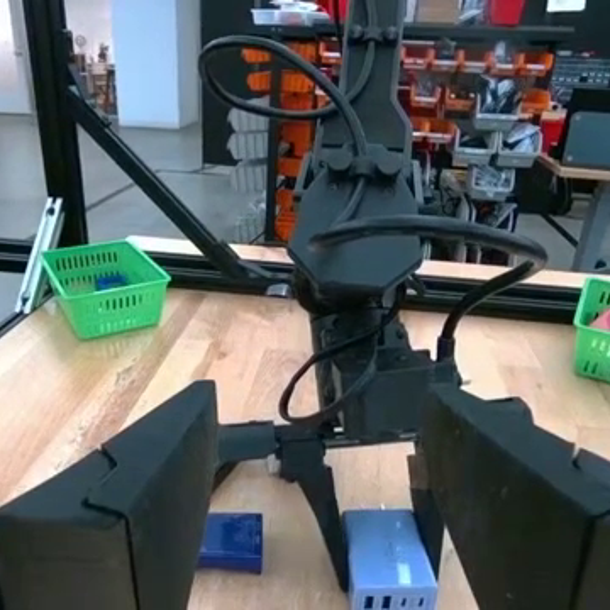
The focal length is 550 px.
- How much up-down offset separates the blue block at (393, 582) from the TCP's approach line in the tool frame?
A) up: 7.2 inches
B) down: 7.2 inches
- B) down: 7.2 inches
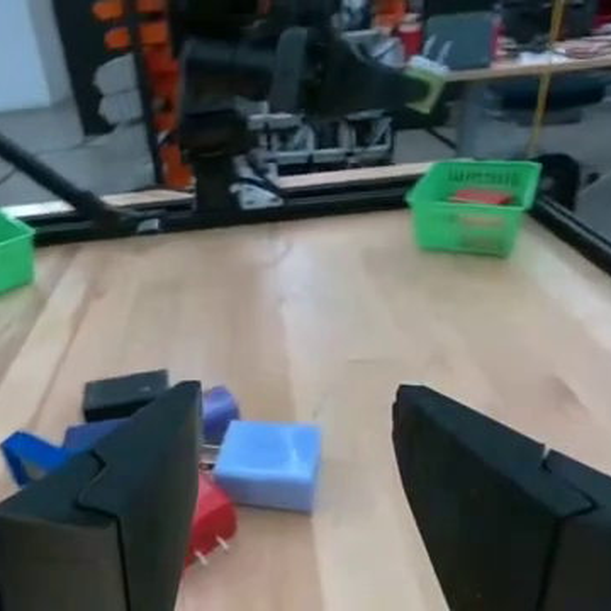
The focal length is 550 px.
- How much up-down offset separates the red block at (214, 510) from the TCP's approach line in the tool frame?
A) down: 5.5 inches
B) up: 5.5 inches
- A) down: 5.5 inches
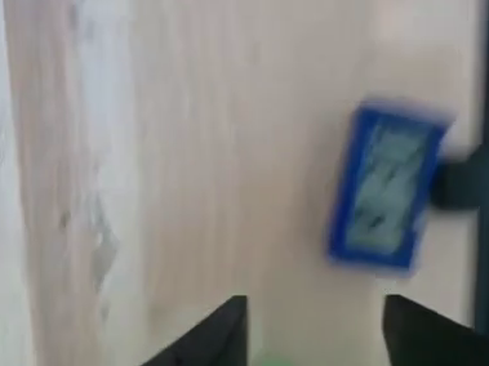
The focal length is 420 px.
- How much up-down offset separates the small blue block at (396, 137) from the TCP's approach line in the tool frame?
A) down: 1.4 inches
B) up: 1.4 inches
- B) up: 1.4 inches
